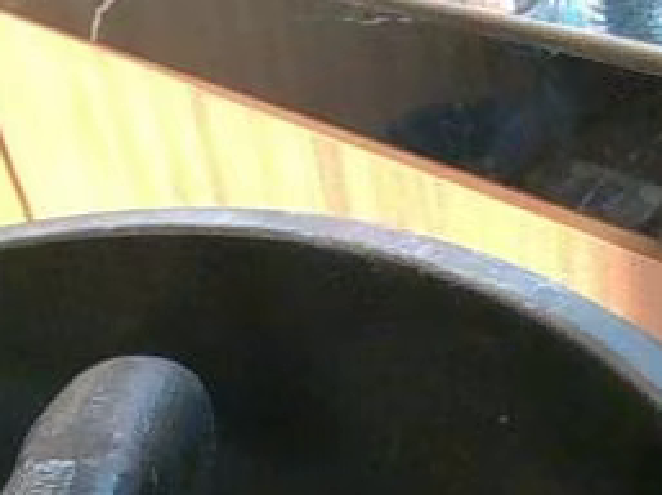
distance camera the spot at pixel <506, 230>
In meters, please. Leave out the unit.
0.634
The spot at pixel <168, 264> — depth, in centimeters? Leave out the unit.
21.1
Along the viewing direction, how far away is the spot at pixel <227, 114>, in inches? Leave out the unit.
33.1
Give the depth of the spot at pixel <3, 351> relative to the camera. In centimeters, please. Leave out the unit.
23.2
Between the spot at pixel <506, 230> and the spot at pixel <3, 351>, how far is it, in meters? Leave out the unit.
0.441
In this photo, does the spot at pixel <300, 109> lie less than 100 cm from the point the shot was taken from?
Yes
